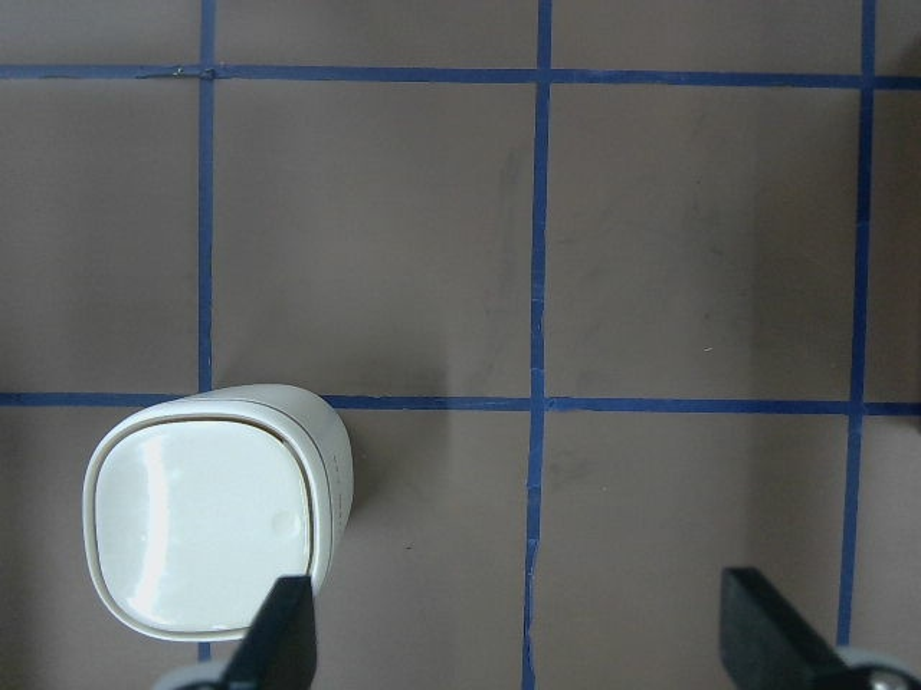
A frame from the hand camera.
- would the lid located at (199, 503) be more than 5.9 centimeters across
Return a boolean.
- true
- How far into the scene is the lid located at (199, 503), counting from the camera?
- approx. 35.6 centimeters
